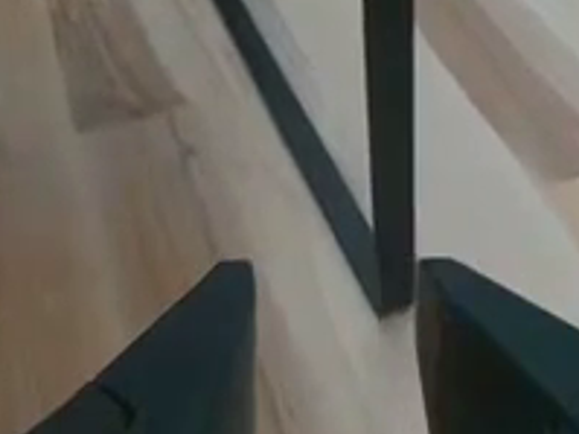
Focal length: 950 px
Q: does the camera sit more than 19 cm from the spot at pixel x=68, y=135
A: yes
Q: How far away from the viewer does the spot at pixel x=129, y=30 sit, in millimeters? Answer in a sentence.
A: The spot at pixel x=129, y=30 has a depth from the camera of 368 mm.
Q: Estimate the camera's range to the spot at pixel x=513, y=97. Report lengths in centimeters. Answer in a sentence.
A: The estimated depth of the spot at pixel x=513, y=97 from the camera is 32.0 cm.
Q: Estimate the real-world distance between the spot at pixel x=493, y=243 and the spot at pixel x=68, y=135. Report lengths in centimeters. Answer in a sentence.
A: The distance separating the spot at pixel x=493, y=243 and the spot at pixel x=68, y=135 is roughly 14.9 cm.
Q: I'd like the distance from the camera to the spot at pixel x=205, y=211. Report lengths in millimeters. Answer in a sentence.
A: From where the picture was taken, the spot at pixel x=205, y=211 is about 296 mm away.
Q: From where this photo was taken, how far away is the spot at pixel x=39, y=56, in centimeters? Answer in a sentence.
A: The spot at pixel x=39, y=56 has a depth from the camera of 36.0 cm.
